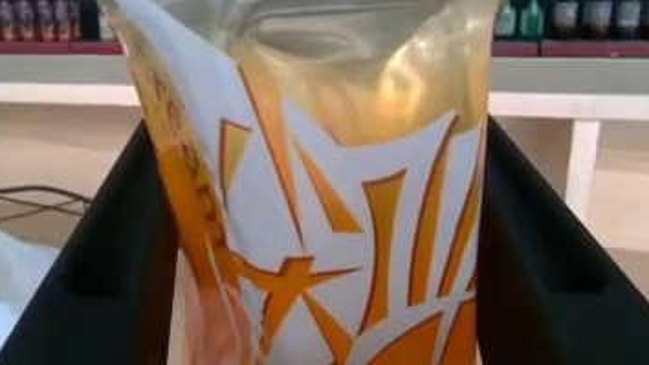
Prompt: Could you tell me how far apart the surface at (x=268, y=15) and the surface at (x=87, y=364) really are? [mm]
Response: About 47 mm.

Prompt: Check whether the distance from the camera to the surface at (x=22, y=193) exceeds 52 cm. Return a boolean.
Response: True

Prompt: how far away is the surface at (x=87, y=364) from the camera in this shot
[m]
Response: It's about 0.068 m away.

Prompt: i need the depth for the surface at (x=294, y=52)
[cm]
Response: Roughly 7.7 cm.

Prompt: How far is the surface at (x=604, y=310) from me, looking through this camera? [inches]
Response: About 3.1 in.

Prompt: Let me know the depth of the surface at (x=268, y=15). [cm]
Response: 7.5 cm from the camera.

